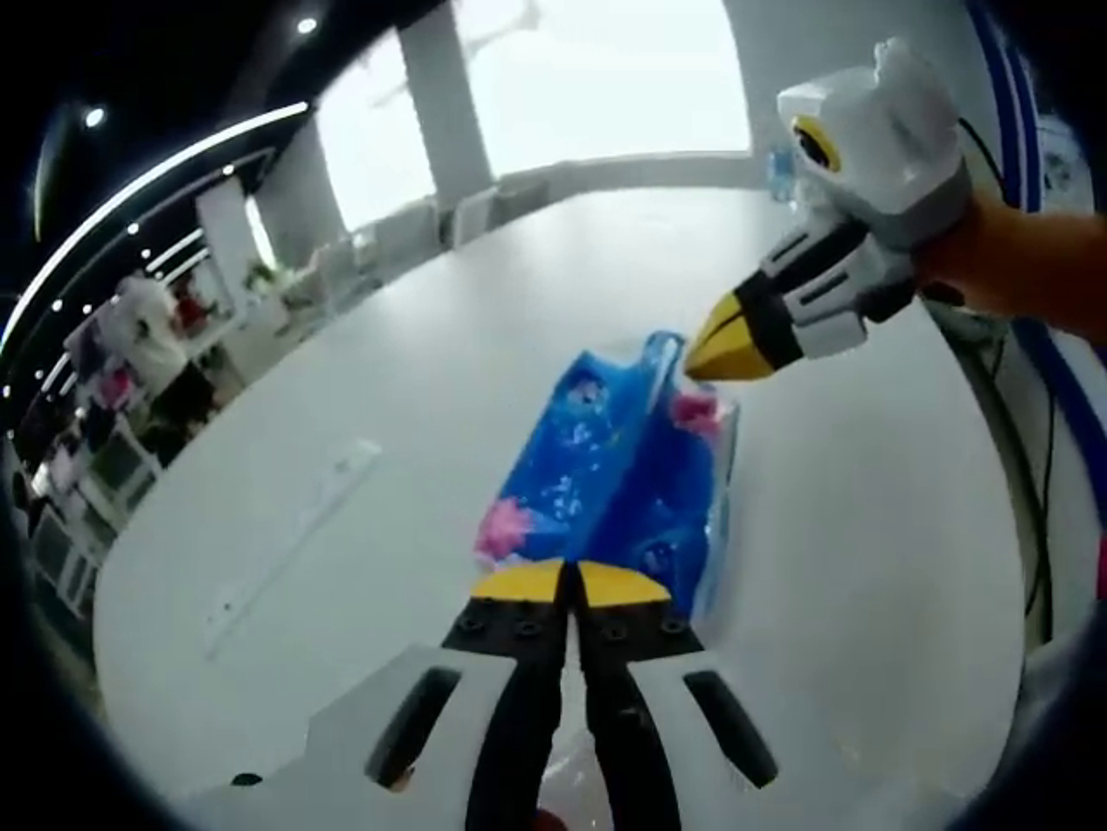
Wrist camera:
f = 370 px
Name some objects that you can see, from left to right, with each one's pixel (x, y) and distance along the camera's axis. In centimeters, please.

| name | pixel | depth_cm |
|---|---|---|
| white chair | [341, 279] | 197.7 |
| white chair | [409, 238] | 203.0 |
| white chair | [473, 217] | 111.1 |
| blue plastic package | [627, 466] | 14.5 |
| clear plastic bottle | [780, 163] | 90.7 |

